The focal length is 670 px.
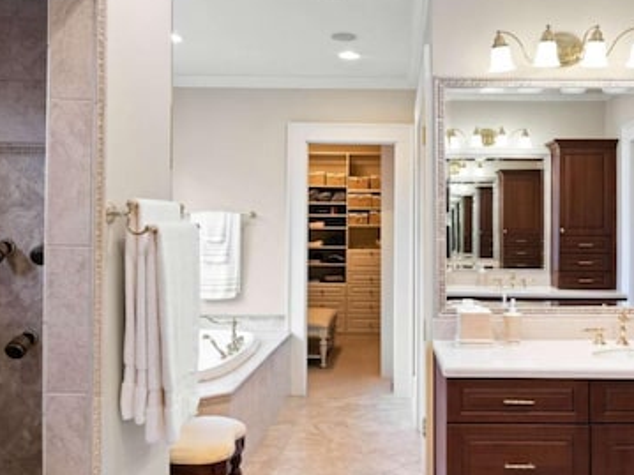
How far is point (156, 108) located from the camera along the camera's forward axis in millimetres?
2423

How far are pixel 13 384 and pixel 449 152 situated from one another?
2.11 metres

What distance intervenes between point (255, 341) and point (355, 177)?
381 centimetres

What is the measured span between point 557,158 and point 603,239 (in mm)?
449

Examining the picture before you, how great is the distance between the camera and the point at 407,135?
5.25 metres

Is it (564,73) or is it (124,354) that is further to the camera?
(564,73)

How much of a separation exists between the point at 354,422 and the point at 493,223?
7.01 ft

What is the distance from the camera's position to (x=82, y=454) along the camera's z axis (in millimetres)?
1979

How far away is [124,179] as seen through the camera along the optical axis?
7.06 ft

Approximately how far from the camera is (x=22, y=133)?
9.32ft

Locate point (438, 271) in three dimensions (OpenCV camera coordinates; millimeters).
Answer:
(567, 155, 3044)

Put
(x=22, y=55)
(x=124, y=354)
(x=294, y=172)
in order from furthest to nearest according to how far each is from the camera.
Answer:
(x=294, y=172)
(x=22, y=55)
(x=124, y=354)

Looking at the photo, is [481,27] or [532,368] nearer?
[532,368]

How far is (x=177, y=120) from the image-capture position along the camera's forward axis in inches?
213

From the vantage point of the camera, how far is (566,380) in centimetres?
234

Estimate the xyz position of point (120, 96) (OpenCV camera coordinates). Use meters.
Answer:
(-0.59, -0.43, 2.11)

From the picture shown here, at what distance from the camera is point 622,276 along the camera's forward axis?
303 cm

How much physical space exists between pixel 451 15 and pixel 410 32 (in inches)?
43.4

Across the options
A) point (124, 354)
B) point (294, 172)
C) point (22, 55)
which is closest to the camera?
point (124, 354)

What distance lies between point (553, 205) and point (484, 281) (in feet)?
1.68

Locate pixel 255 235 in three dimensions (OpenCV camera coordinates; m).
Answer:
(-0.48, -0.01, 5.36)

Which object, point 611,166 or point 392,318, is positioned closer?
point 611,166

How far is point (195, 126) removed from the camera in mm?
5412
